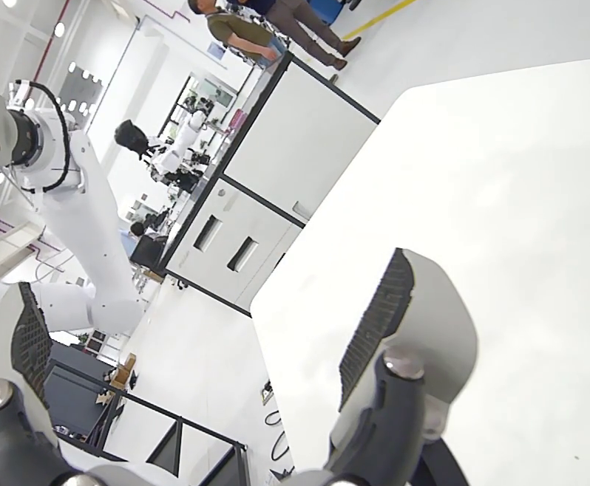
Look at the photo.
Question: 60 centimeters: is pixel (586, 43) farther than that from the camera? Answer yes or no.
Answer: Yes

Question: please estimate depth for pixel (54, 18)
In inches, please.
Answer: 183.7 inches

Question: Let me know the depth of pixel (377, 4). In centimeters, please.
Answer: 361.9 centimeters

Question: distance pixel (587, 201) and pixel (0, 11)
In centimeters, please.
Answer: 556.5 centimeters

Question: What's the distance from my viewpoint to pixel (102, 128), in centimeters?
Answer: 522.3 centimeters

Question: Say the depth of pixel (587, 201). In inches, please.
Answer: 14.3 inches

